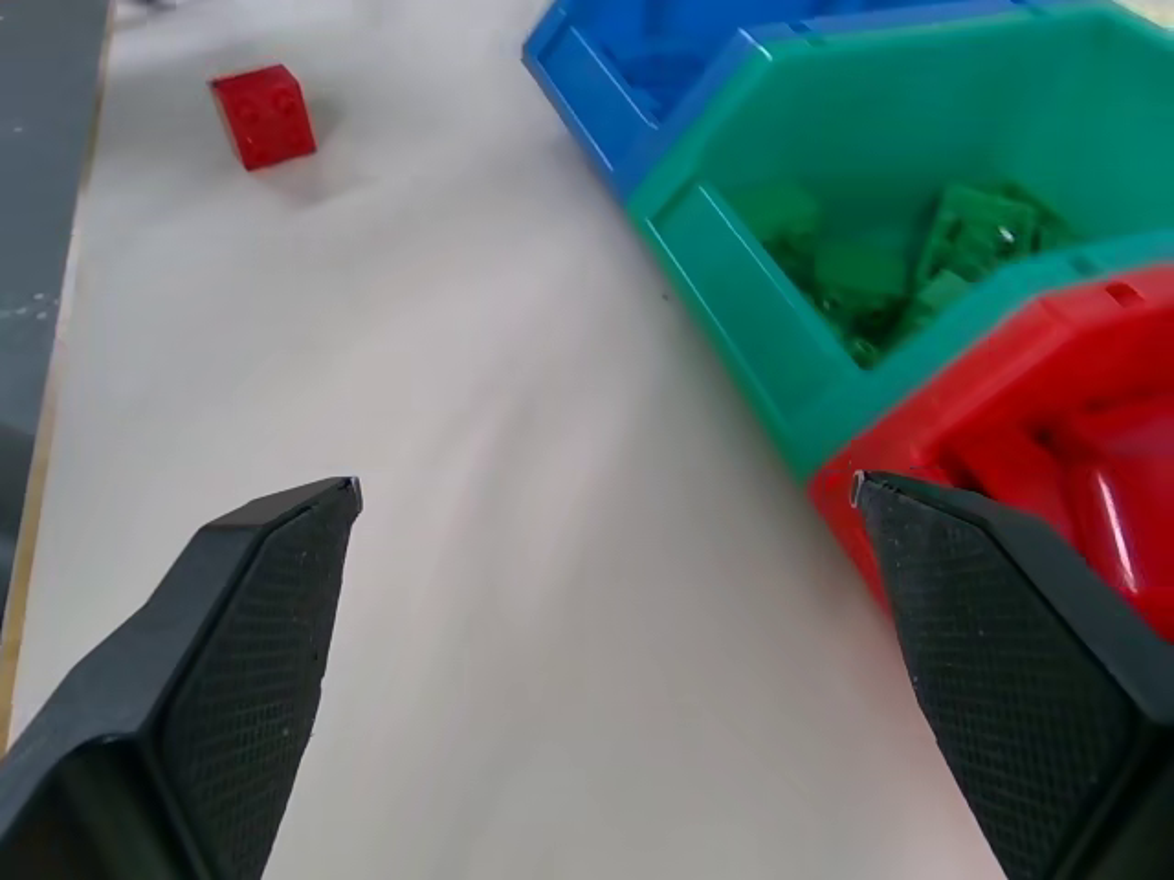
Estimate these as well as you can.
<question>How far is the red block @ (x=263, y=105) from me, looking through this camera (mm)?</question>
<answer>293 mm</answer>
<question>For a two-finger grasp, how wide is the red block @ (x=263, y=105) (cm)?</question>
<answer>3.2 cm</answer>
